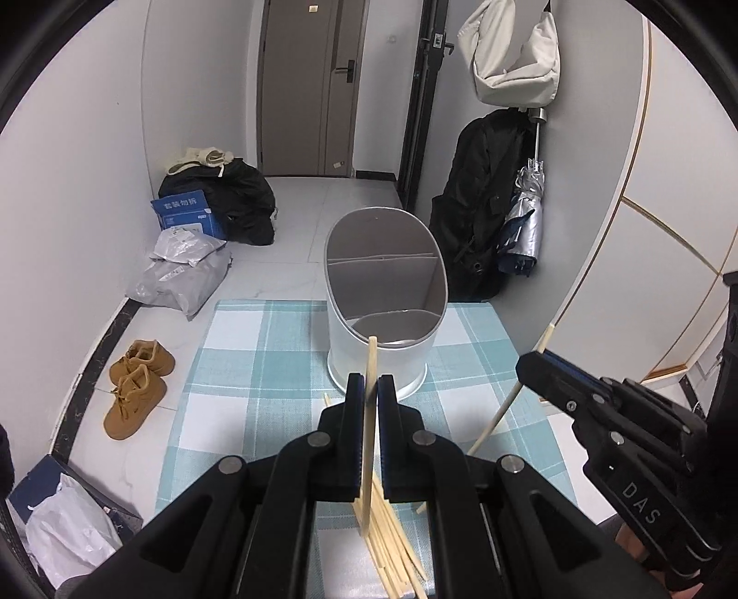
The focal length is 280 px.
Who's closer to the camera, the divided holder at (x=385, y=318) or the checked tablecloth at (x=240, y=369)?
The divided holder is closer.
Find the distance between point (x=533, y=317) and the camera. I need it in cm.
49.5 cm.
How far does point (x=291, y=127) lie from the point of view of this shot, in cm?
It's 199.1 cm away.
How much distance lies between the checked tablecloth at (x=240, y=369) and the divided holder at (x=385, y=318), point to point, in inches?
They're about 7.6 in apart.
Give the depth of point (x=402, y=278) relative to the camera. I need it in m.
Around 0.271 m.
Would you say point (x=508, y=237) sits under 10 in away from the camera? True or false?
False
